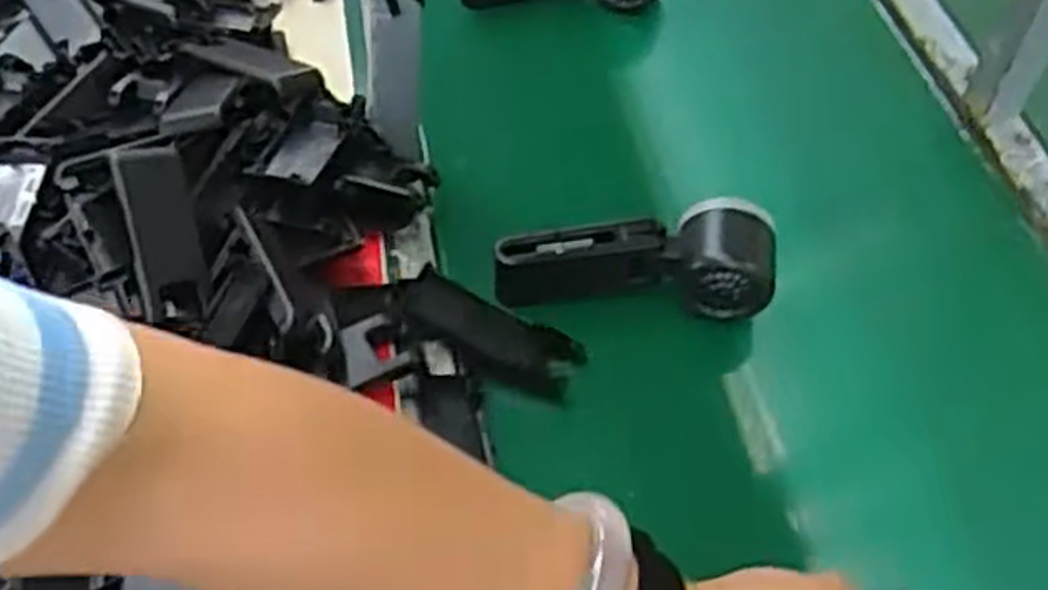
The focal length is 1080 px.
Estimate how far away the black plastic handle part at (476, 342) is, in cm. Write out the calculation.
Opposite edges: (395, 291), (569, 379)
Real span ≈ 11.3 cm
Span in the image = √((569 − 395)² + (379 − 291)²) = 195 px
Distance = focal length × real span ÷ span in the image = 1080 × 11.3 ÷ 195 = 62.6 cm
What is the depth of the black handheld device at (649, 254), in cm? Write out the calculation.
Opposite edges: (493, 260), (777, 260)
Real span ≈ 16.7 cm
Span in the image = 777 − 493 = 284 px
Distance = focal length × real span ÷ span in the image = 1080 × 16.7 ÷ 284 = 63.5 cm
